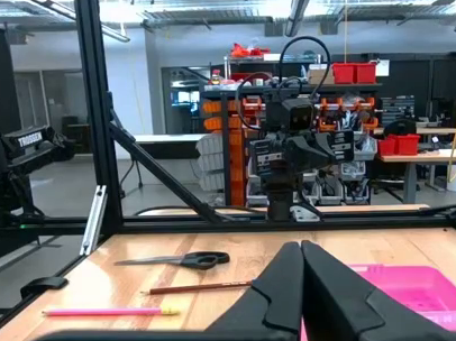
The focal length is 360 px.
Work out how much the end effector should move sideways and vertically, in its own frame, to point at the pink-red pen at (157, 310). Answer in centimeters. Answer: left: 14.4, down: 24.3
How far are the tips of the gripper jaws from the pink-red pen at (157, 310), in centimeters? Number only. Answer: 39.7
